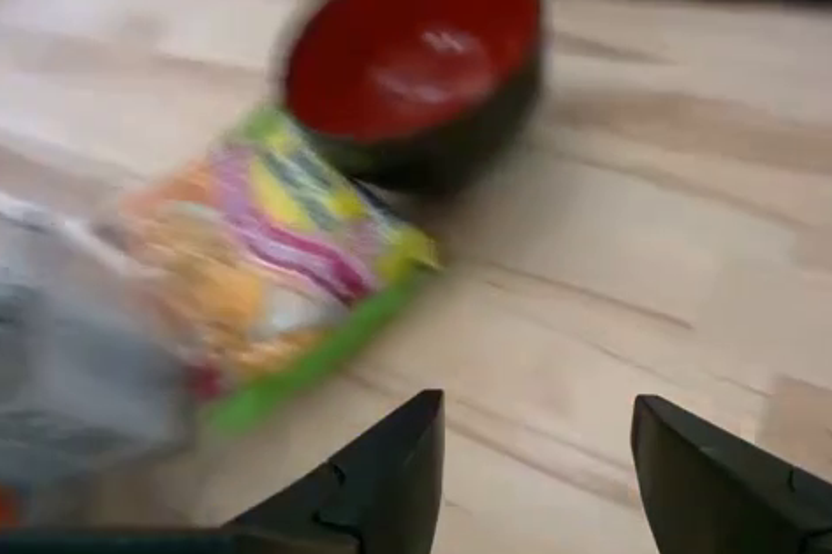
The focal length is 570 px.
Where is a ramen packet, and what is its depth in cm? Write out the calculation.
Location: (285, 264)
Edges: (168, 325), (367, 192)
Apparent size = √((367 - 168)² + (325 - 192)²) = 239 px
Actual size ≈ 9.4 cm
Distance = focal length × actual size / apparent size = 570 × 9.4 / 239 = 22.4 cm
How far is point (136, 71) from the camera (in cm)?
39.6
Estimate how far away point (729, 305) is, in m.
0.218
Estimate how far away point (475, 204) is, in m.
0.269
